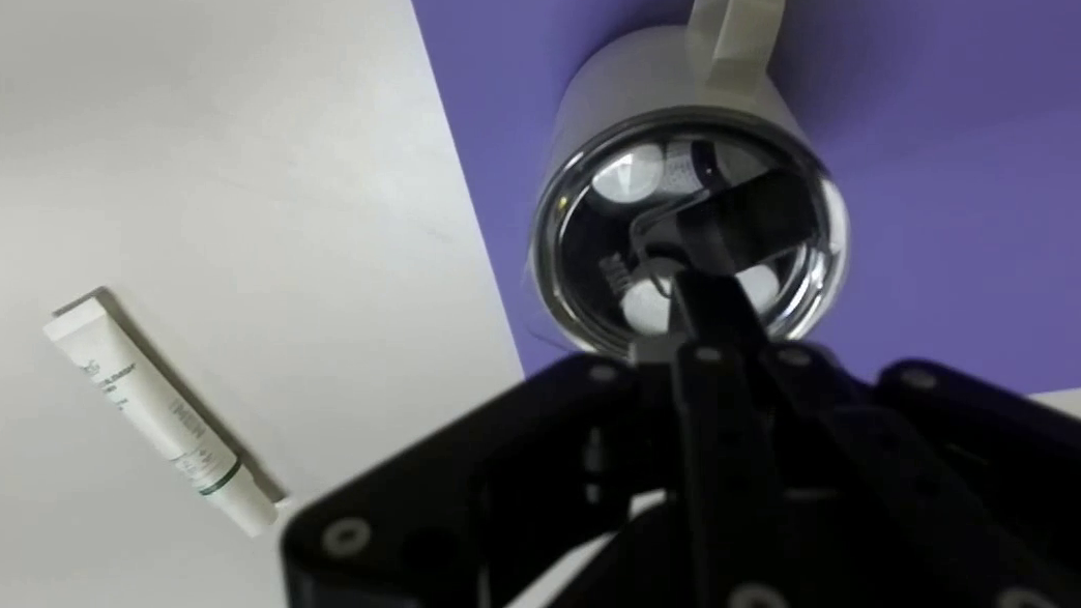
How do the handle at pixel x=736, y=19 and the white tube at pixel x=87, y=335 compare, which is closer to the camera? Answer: The handle is nearer the lens.
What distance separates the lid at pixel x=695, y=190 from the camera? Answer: Depth: 8.2 inches.
